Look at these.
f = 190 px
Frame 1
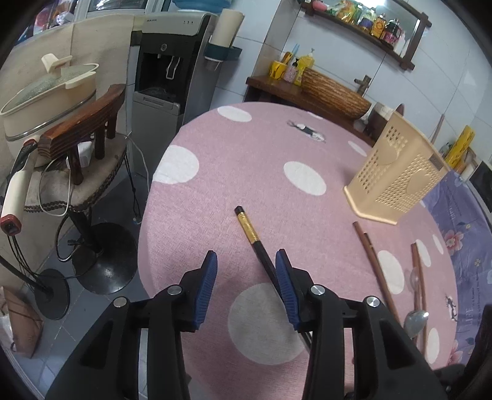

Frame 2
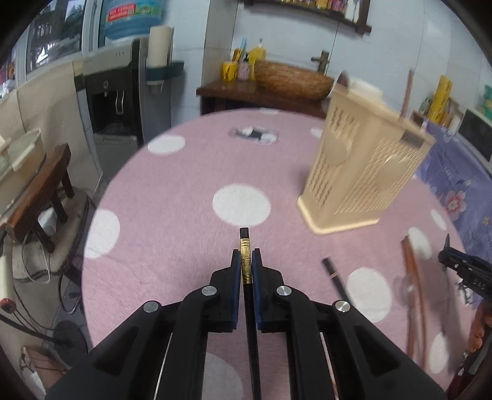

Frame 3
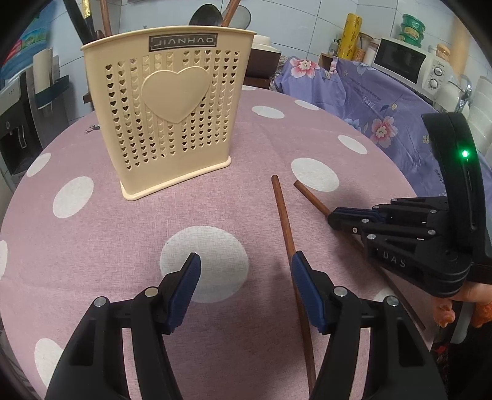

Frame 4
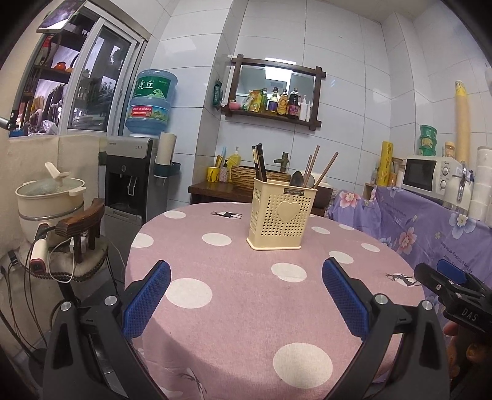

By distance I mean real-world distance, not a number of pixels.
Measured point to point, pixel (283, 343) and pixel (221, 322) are 0.08 meters apart.
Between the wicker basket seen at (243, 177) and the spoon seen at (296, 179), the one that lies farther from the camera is the wicker basket.
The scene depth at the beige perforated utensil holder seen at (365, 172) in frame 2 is 0.15 meters.
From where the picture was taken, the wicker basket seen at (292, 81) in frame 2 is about 0.61 meters away.
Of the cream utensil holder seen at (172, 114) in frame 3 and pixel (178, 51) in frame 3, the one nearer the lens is pixel (178, 51) in frame 3.
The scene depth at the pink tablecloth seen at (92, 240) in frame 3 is 0.13 meters.
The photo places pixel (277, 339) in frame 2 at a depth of 0.13 meters.
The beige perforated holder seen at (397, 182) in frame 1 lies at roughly 0.19 meters from the camera.
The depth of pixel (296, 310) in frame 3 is 0.12 meters.
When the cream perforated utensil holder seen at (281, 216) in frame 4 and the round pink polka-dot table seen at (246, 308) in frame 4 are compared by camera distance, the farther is the cream perforated utensil holder.
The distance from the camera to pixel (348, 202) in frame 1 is 0.26 meters.
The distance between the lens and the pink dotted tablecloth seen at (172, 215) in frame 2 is 0.20 meters.
